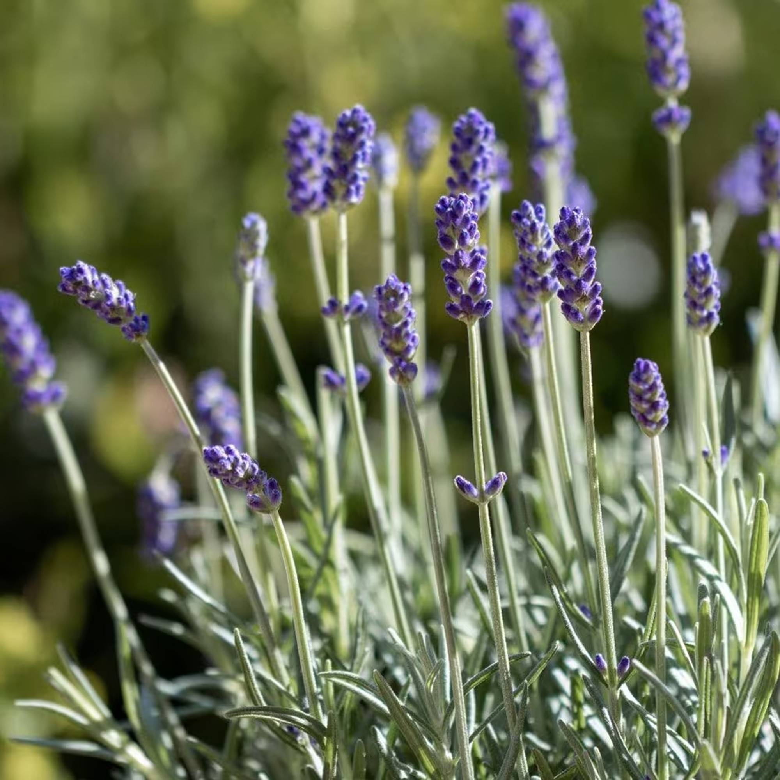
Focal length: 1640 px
Question: How long does the lavender bud at (x=576, y=270) measure from end to end? Tell me briefly.
Answer: 3.3 centimetres or so.

Question: How far should the jaws open to grab the violet flower cluster at (x=462, y=258)? Tell me briefly.
Answer: 1.2 centimetres

Question: Which is of larger size, the violet flower cluster at (x=462, y=258) or the pair of small buds on stem at (x=485, y=491)? Answer in a sentence.
Answer: It's the violet flower cluster.

Question: Between the pair of small buds on stem at (x=485, y=491) and the long slender stem at (x=361, y=443), which is at greater depth? Tell me briefly.
Answer: Farther: the long slender stem

